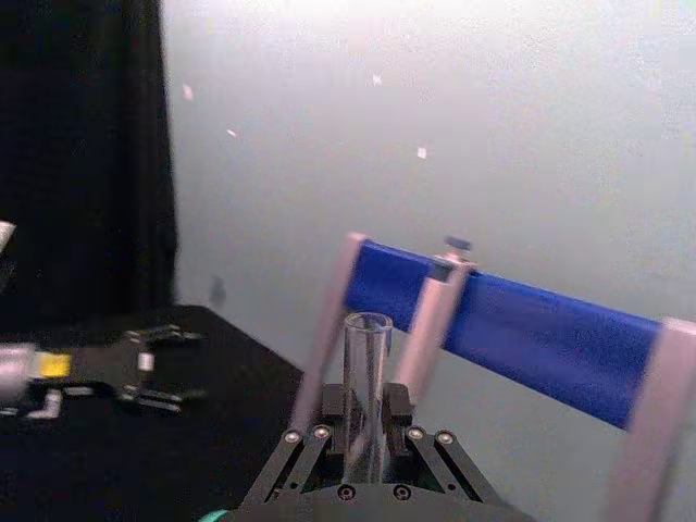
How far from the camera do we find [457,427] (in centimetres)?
49.8

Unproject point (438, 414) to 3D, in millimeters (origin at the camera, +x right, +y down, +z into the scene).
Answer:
(113, 185, 515)

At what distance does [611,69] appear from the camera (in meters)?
0.350

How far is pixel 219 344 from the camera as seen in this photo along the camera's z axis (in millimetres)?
773

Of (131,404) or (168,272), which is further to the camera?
(168,272)

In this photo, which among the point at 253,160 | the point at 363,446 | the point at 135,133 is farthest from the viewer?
the point at 135,133

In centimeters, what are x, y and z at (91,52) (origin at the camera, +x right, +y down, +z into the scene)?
(-51.0, -42.0, 85.3)

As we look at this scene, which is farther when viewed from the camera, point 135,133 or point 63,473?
point 135,133

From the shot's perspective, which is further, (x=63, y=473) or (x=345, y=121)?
(x=345, y=121)

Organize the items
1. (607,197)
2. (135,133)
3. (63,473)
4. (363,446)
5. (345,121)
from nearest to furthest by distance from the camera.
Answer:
(363,446), (607,197), (63,473), (345,121), (135,133)

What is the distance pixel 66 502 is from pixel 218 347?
1.171ft

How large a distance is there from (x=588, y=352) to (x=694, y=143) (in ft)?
0.609

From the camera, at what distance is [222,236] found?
2.799ft

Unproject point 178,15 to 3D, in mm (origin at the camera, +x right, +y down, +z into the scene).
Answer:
(-344, -508, 877)

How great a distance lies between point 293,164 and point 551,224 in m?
0.401

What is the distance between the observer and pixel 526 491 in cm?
44.4

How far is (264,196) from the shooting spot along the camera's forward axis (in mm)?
731

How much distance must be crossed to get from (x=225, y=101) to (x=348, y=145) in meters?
0.337

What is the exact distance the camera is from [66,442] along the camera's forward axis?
0.498m

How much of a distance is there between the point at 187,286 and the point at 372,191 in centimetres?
61.9

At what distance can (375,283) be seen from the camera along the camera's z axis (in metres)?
0.409

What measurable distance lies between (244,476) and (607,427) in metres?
0.368

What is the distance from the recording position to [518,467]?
0.449m
